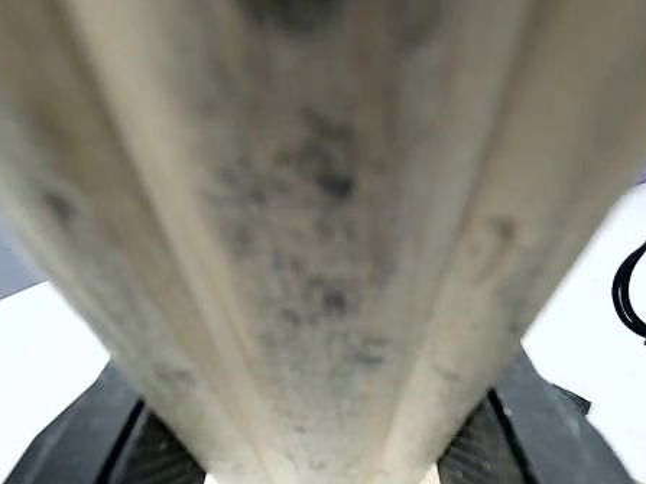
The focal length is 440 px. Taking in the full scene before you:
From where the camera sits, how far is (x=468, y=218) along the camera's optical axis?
0.130ft

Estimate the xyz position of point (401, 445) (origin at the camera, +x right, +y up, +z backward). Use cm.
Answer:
(1.2, -3.2, -6.5)

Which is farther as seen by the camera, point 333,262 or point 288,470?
point 288,470

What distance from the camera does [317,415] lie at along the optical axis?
57mm

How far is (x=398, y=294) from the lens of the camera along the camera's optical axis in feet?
0.144

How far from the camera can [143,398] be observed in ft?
0.195

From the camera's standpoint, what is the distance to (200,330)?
0.161 ft

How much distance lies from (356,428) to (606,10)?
5.3 cm

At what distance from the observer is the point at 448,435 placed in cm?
6.5

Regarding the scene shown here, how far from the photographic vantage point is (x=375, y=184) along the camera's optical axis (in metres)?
0.036

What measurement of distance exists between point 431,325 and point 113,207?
0.034 metres

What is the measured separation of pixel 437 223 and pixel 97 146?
0.094ft

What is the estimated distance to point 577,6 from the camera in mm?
31

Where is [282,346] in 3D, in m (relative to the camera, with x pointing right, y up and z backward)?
(-0.005, -0.012, -0.048)

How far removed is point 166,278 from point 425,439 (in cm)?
4.6

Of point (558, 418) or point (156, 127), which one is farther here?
point (558, 418)

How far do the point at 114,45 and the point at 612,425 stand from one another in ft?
1.137

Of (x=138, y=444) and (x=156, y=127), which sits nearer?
(x=156, y=127)

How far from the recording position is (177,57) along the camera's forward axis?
3.2 centimetres

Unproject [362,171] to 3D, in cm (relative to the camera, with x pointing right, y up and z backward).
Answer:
(0.3, 0.6, -3.5)

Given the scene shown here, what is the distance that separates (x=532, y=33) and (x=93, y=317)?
48mm
